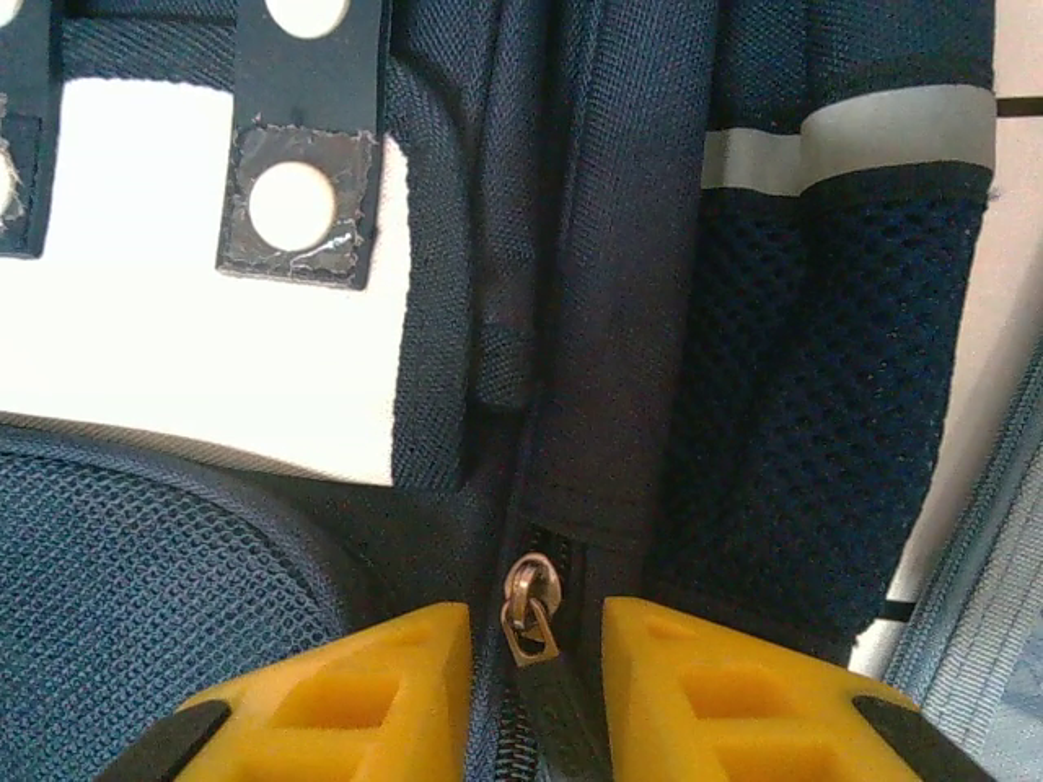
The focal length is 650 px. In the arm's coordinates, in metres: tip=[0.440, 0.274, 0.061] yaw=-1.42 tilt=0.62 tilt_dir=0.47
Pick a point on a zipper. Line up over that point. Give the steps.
Zipper: at (548, 704)
Spot straight below the gripper: (543, 626)
Error right in the picture: about 0.002 m
Error up in the picture: about -0.009 m
Picture right, in the arm's axes = (cos(yaw), sin(yaw)) = (cos(-1.42), sin(-1.42)) = (0.150, -0.989)
Picture up, in the arm's axes = (-sin(yaw), cos(yaw)) = (0.989, 0.150)
Move = error right * picture right + error up * picture up = 0.002 * (0.150, -0.989) + (-0.009) * (0.989, 0.150) = (-0.009, -0.003) m
Target = tip + move = (0.440, 0.274) + (-0.009, -0.003) = (0.431, 0.271) m
Length of the move = sqrt((-0.009)^2 + (-0.003)^2) = 0.009 m
Lined up before moving (within 0.02 m)? 0.009 < 0.02, so yes
